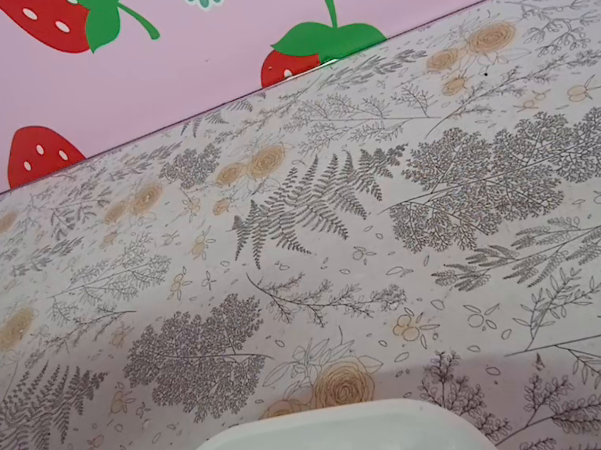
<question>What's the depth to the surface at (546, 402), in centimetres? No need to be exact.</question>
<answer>25 centimetres.</answer>
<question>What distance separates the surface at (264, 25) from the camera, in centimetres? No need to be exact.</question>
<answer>56 centimetres.</answer>
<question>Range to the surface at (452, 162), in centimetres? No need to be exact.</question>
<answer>37 centimetres.</answer>
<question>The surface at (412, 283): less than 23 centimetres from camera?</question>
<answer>No.</answer>
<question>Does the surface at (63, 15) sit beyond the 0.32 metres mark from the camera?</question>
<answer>Yes.</answer>
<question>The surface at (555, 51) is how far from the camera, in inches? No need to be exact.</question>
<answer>16 inches.</answer>
